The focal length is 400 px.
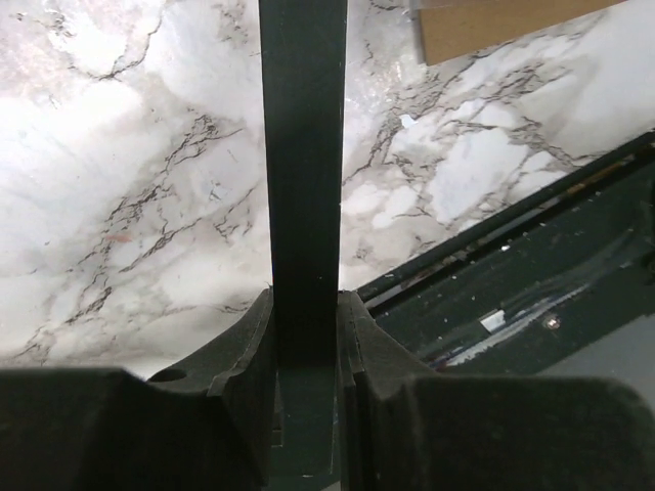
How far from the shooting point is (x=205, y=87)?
16.3 cm

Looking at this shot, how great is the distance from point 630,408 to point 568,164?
0.22 m

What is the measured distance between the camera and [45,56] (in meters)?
0.15

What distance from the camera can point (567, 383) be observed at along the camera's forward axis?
34 mm

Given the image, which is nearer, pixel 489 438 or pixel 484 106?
pixel 489 438

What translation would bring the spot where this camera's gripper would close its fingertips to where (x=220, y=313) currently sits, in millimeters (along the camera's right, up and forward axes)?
(-53, -15, 66)

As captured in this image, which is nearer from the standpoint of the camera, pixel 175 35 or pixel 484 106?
pixel 175 35

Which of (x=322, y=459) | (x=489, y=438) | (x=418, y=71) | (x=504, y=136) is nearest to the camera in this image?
(x=489, y=438)

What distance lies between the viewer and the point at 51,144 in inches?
6.33

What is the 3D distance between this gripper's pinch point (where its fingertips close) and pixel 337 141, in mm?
65

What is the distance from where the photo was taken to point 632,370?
1.060 feet

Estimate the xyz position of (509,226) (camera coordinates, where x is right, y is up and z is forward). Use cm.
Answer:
(10.4, 1.4, 23.3)

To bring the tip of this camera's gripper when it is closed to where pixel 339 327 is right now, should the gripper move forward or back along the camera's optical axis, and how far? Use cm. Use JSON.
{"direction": "back", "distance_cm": 3.1}

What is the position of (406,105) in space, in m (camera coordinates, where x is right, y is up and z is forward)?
(0.035, 0.067, 0.185)

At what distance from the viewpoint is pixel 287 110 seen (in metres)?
0.10

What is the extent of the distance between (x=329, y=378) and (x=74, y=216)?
13.3cm

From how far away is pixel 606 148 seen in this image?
0.723 ft

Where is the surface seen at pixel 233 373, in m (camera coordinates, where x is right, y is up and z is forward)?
(-0.018, -0.023, 0.075)

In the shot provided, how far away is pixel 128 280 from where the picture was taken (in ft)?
0.64

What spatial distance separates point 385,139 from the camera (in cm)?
19.0

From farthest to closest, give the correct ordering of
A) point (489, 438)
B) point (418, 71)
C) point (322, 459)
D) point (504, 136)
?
point (504, 136)
point (418, 71)
point (322, 459)
point (489, 438)

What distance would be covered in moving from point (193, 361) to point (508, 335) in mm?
241

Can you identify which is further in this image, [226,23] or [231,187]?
[231,187]

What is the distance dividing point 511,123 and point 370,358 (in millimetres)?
167

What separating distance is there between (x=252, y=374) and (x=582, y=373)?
320 mm

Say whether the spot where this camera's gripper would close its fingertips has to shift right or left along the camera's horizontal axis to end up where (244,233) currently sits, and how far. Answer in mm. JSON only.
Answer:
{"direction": "left", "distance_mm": 36}
